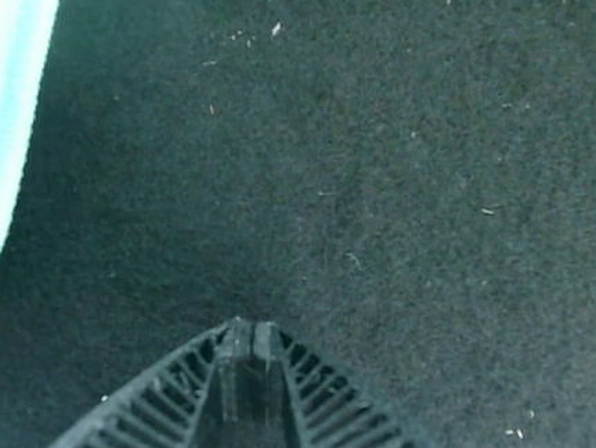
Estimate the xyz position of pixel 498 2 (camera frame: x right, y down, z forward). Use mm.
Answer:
(51, -57, 163)

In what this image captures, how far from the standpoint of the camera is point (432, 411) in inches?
5.94

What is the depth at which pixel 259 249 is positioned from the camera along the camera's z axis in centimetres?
15.6

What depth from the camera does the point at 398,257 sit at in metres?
0.156

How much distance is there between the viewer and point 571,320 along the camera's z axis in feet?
0.508

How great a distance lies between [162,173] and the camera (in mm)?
158

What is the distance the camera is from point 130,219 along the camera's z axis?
0.513 ft

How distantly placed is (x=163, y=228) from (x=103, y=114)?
0.108ft

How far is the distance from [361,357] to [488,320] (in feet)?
0.108

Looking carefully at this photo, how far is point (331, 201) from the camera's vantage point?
0.158 metres

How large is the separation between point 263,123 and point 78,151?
4.7 centimetres

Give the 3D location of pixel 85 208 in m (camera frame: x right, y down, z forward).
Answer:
(-0.053, -0.004, 0.156)

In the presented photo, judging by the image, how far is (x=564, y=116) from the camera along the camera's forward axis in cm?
16.0

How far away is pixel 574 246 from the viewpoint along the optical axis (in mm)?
157

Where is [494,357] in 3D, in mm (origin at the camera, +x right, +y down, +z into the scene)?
(48, 33, 153)

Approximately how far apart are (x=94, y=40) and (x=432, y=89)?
86mm

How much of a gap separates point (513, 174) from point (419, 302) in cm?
4.0

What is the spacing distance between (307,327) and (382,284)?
21mm
